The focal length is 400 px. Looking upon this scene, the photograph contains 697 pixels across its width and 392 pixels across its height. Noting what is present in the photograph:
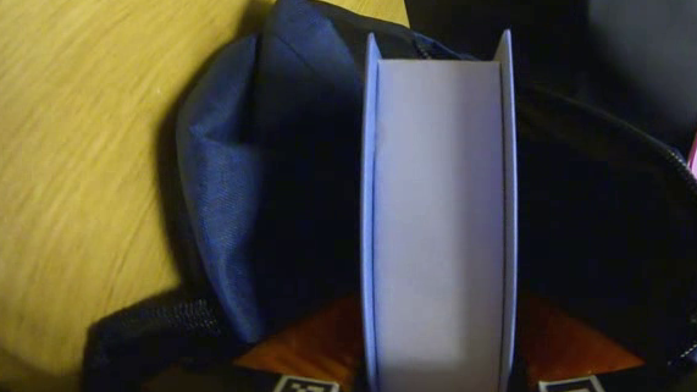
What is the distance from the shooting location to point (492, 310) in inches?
3.78

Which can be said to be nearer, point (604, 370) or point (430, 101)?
point (604, 370)

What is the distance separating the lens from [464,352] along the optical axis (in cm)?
9.7

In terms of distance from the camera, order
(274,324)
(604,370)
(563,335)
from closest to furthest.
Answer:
(604,370) → (563,335) → (274,324)

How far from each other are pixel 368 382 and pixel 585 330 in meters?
0.064

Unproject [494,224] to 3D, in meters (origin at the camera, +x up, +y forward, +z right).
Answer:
(-0.009, 0.097, 0.038)

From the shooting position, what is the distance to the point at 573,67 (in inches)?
12.08

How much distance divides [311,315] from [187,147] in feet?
0.229

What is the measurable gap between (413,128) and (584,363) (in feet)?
0.282

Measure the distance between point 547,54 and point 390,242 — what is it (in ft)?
1.021

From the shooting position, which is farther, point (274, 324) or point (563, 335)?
point (274, 324)

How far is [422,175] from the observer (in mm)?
102

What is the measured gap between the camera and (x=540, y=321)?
0.342ft

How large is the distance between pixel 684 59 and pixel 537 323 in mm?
375

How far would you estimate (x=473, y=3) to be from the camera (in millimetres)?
283

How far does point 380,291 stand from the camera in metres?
0.103

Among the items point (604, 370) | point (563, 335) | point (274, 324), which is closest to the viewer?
point (604, 370)

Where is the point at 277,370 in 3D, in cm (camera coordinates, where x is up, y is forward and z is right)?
(-5.1, 8.9, -2.1)

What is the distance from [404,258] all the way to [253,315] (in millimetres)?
55

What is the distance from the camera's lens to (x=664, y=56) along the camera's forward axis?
10.34 inches

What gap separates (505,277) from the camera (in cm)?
9.5

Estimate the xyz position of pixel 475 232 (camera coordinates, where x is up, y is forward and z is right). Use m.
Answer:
(-0.012, 0.098, 0.033)

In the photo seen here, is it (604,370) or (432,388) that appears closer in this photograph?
(604,370)
